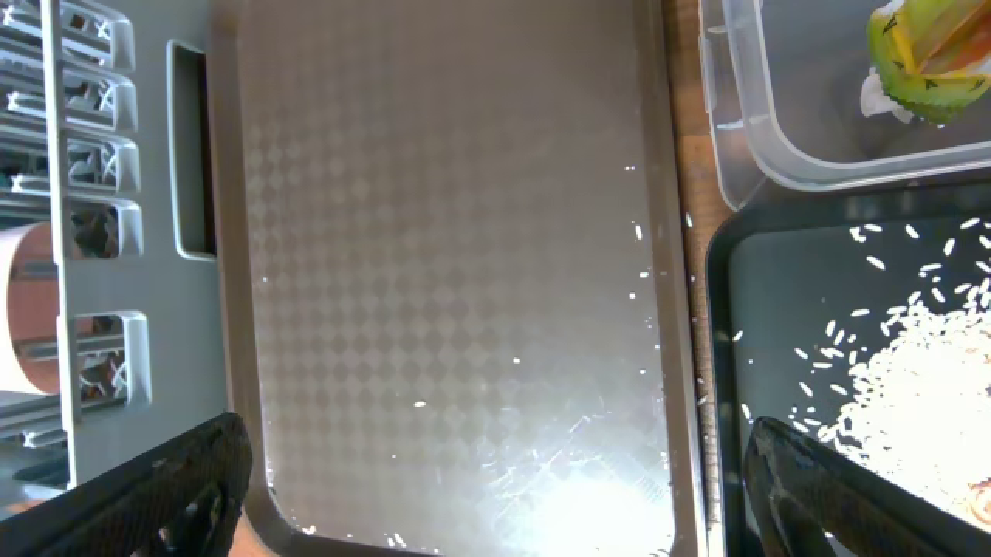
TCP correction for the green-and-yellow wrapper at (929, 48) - Right by 0.152m; up by 0.071m
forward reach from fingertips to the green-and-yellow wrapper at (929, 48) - 0.121m
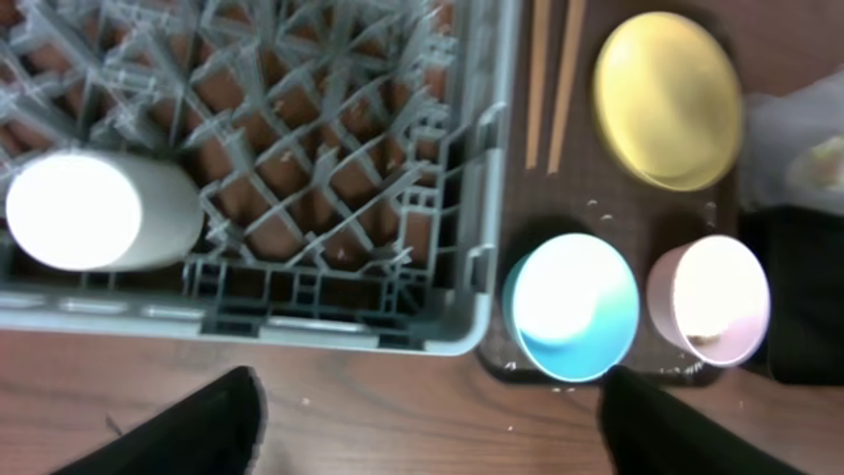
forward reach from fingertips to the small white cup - 0.124m
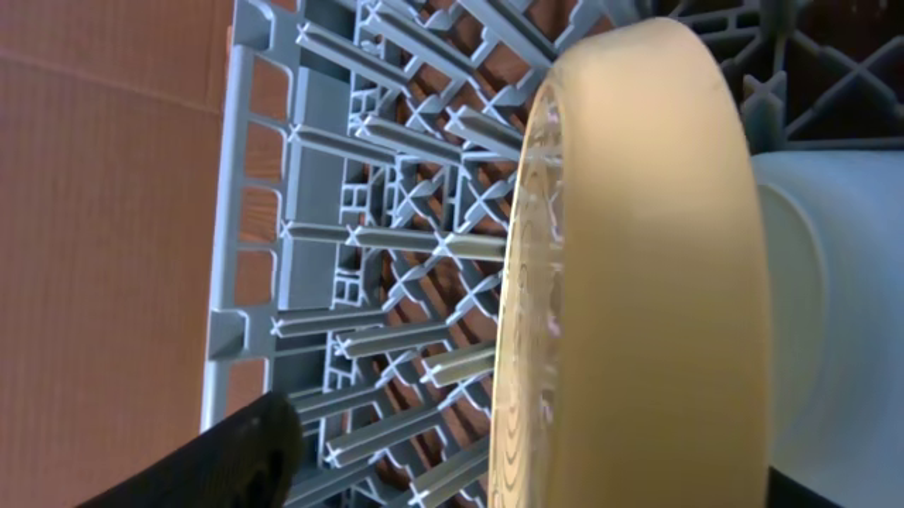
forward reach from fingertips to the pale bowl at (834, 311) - 0.006m
